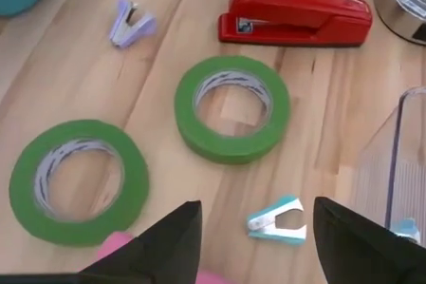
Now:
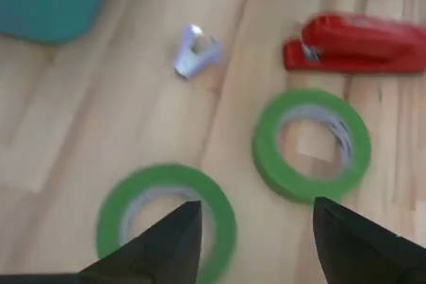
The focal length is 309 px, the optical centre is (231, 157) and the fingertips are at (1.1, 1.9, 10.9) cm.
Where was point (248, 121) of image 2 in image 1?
[174, 86]
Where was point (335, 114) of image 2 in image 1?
[258, 79]
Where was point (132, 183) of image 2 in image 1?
[49, 137]
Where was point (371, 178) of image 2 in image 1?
[294, 142]
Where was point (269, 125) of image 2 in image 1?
[190, 88]
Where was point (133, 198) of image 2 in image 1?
[50, 150]
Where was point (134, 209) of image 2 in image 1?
[53, 162]
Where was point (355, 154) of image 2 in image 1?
[272, 115]
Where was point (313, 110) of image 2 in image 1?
[238, 76]
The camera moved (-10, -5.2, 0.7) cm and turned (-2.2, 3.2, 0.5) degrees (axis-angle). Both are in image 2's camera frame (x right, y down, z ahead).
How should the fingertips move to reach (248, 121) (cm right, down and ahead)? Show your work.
Match in image 1: (174, 86)
Lens distortion: small
Without the rotation = (174, 86) rotated by (2.2, -3.2, -0.5) degrees = (155, 73)
Parallax in x = 155 − 248 = -93 px
Pixels from centre = 155 − 231 = -76 px
Depth = (focal length × move right − pixels from centre × move ahead) / parallax = (309 × (-10) − (-76) × 0.7) / (-93) = (-3090 − (-53.2)) / (-93) = -3036.8 / (-93) = 32.7 cm
Right of the camera = (x − centre x) × depth / focal length = (248 − 231) × 32.7 / 309 = 1.8 cm
Down from the camera = (y − centre y) × depth / focal length = (121 − 157) × 32.7 / 309 = -3.8 cm
From the fingertips = (right, down, depth) − fingertips = (1.8, -3.8, 32.7) − (1.1, 1.9, 10.9) = (0.7, -5.7, 21.8) cm
Between the fingers? no
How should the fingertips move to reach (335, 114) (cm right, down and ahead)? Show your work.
Match in image 1: (258, 79)
Lens distortion: small
Without the rotation = (258, 79) rotated by (2.2, -3.2, -0.5) degrees = (240, 66)
Parallax in x = 240 − 335 = -95 px
Pixels from centre = 240 − 231 = 9 px
Depth = (focal length × move right − pixels from centre × move ahead) / parallax = (309 × (-10) − 9 × 0.7) / (-95) = (-3090 − 6.3) / (-95) = -3096.3 / (-95) = 32.6 cm
Right of the camera = (x − centre x) × depth / focal length = (335 − 231) × 32.6 / 309 = 11.0 cm
Down from the camera = (y − centre y) × depth / focal length = (114 − 157) × 32.6 / 309 = -4.5 cm
From the fingertips = (right, down, depth) − fingertips = (11.0, -4.5, 32.6) − (1.1, 1.9, 10.9) = (9.9, -6.4, 21.7) cm
Between the fingers? no
